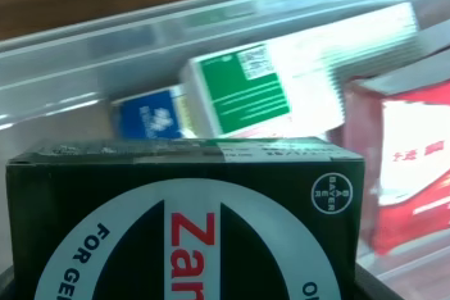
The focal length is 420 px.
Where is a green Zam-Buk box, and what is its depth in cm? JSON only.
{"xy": [185, 236], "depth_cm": 7.0}
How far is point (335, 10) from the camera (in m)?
0.193
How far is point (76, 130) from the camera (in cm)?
22.7
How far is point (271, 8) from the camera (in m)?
0.169
